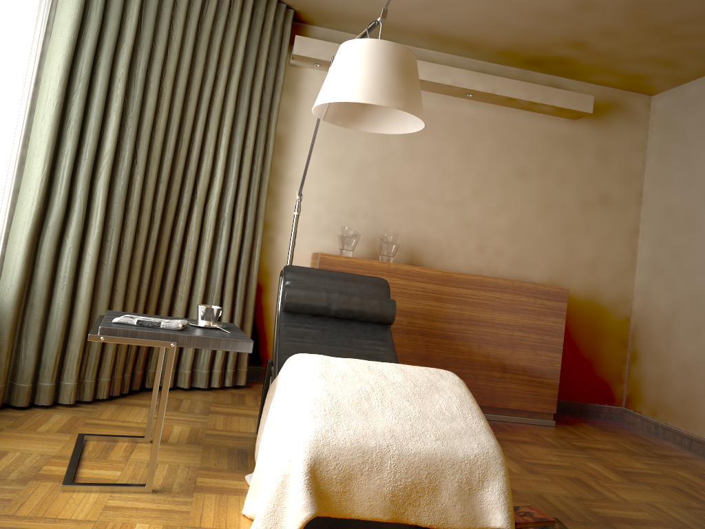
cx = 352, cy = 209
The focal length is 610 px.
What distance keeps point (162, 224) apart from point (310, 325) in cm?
105

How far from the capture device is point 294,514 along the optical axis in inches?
59.9

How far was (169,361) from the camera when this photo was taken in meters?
2.04

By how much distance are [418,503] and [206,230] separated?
2.32m

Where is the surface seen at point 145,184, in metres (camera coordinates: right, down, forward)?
(-1.09, -0.13, 3.19)

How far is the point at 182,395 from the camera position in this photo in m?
3.38

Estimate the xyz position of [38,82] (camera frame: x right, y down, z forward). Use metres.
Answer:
(-1.43, -0.58, 2.78)

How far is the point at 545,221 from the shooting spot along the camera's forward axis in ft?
14.7

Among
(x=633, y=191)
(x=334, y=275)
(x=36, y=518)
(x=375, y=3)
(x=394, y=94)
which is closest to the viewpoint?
(x=36, y=518)

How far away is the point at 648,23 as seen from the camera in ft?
11.6

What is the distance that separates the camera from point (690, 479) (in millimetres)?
3107

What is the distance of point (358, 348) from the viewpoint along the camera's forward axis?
9.40ft

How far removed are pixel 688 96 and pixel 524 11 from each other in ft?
5.23

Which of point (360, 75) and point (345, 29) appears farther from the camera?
point (345, 29)

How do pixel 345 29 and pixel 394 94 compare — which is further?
pixel 345 29

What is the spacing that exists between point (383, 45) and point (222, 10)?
5.40 feet

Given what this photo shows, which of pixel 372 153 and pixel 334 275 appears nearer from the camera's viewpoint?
pixel 334 275

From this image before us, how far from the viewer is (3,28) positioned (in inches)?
92.2

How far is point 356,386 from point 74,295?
1.68 m

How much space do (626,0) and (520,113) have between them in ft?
4.27

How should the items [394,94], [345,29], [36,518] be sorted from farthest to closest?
[345,29]
[394,94]
[36,518]

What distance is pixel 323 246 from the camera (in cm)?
418

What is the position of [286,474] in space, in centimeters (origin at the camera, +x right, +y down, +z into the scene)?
(-17, 69, 159)
